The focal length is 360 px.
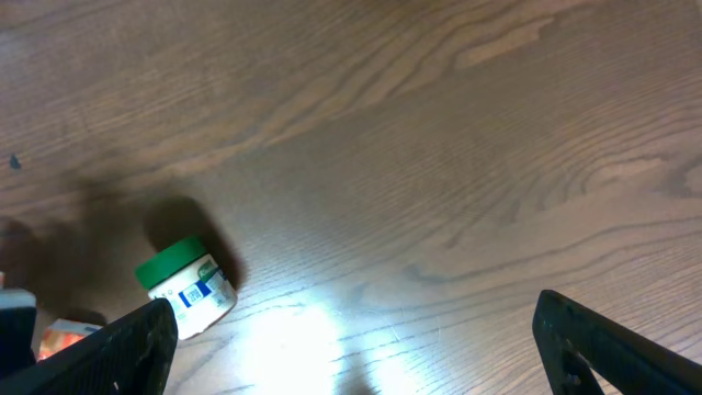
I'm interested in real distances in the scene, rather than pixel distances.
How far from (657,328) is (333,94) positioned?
0.466m

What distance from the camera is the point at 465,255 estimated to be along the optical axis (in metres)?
0.401

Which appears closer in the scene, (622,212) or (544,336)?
(544,336)

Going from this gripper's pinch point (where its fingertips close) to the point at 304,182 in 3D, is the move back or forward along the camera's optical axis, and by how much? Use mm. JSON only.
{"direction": "forward", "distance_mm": 295}

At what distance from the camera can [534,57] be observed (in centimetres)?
39.0

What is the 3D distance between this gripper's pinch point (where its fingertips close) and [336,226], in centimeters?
29.9

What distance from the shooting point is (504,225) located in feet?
1.314

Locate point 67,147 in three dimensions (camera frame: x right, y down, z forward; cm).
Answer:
(-30.1, -5.2, 37.8)

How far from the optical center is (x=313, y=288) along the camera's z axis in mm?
398

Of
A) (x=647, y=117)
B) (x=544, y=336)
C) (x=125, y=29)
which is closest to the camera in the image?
(x=544, y=336)

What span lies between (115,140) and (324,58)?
241 mm

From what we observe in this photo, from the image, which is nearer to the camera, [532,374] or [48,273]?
[48,273]

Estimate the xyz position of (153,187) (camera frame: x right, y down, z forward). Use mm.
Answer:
(-211, -10, 384)

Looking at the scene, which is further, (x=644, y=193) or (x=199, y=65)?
(x=644, y=193)

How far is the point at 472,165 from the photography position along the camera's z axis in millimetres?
395

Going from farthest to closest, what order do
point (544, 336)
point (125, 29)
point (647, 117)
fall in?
point (647, 117) > point (125, 29) > point (544, 336)

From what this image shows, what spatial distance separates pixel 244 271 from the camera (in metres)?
0.394

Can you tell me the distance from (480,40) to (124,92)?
1.275 ft

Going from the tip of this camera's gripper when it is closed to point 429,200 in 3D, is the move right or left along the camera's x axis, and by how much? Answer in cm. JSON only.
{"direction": "right", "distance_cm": 9.1}

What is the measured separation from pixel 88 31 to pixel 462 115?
1.341 feet

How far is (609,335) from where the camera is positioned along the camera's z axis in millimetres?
69

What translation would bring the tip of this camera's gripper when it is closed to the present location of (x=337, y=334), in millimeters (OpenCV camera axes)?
(-12, 121, 308)

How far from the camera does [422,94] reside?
15.27 inches

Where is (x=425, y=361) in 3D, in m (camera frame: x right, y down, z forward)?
(0.089, 0.191, 0.409)

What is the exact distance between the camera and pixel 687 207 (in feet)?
1.341

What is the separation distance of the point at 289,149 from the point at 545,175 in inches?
11.35

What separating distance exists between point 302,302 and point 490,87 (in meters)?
0.317
